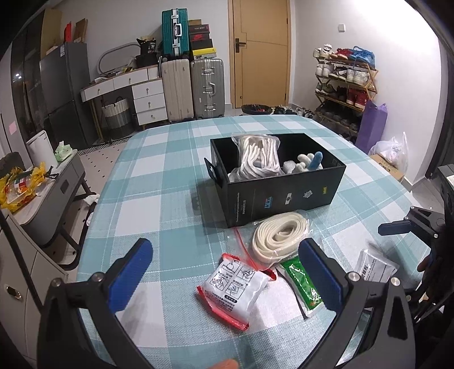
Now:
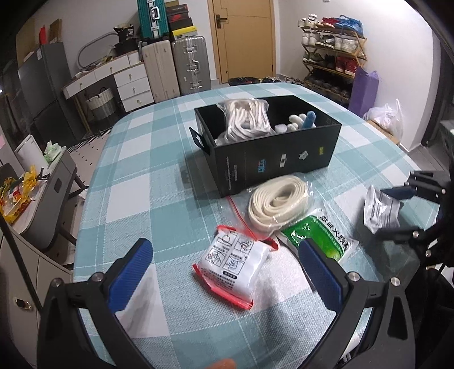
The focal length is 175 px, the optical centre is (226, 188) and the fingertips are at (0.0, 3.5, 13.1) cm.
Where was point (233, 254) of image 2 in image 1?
[235, 281]
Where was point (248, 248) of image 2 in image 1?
[249, 277]
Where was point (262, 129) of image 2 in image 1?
[272, 169]
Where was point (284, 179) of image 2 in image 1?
[288, 215]
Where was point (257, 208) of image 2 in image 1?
[260, 241]
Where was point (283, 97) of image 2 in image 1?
[294, 135]
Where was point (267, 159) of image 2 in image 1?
[274, 197]
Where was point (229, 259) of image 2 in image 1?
[231, 285]
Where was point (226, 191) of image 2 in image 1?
[233, 222]
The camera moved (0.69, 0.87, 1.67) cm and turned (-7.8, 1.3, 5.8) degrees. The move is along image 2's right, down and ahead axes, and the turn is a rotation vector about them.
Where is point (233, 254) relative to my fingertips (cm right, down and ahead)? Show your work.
Same point in image 1: (235, 281)
Lens distortion: too large to triangulate
Depth by eye ≈ 13.7 cm
Right of the camera ≈ 0.6 cm
Down from the camera ≈ 5.4 cm
From the fingertips = (right, down, depth) - fingertips = (0.6, 5.4, 13.7) - (0.0, 3.5, 13.1) = (0.6, 1.9, 0.6) cm
Would the fingertips close on that exact spot? no
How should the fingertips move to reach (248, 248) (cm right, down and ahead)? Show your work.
Same point in image 1: (249, 277)
Lens distortion: too large to triangulate
Depth by eye ≈ 14.1 cm
Right of the camera ≈ 1.9 cm
Down from the camera ≈ 5.0 cm
From the fingertips = (right, down, depth) - fingertips = (1.9, 5.0, 14.1) - (0.0, 3.5, 13.1) = (1.9, 1.5, 1.0) cm
Would the fingertips close on that exact spot? maybe
